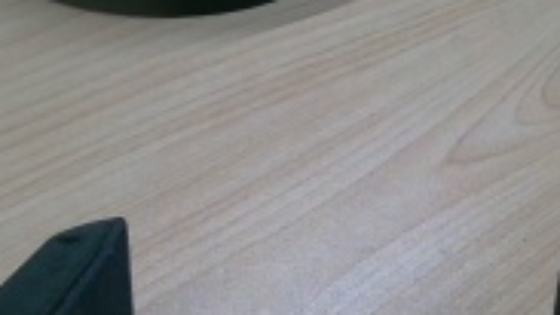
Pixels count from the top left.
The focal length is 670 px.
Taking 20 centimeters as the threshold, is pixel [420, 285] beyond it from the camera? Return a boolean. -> False
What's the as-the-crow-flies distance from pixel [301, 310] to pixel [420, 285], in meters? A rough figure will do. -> 0.03 meters or so.
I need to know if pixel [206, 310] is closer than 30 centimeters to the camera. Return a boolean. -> True
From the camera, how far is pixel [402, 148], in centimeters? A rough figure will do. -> I'd say 19 centimeters.
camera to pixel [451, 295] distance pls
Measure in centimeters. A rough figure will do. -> Its depth is about 15 centimeters.
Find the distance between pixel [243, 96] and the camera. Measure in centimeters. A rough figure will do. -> Around 20 centimeters.
